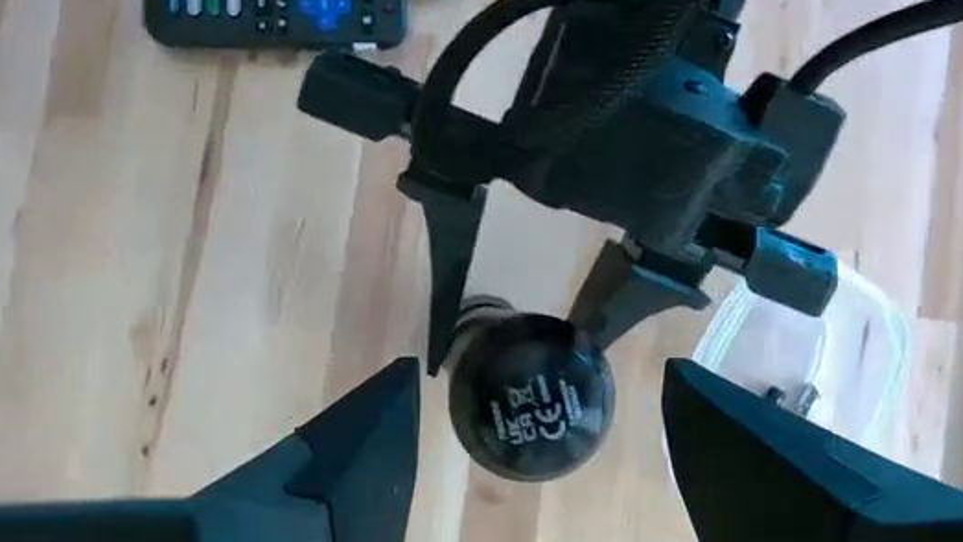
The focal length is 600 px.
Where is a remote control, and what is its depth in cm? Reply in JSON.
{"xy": [218, 8], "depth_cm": 33.1}
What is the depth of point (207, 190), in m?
0.339
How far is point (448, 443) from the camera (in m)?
0.336
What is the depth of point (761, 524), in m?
0.074
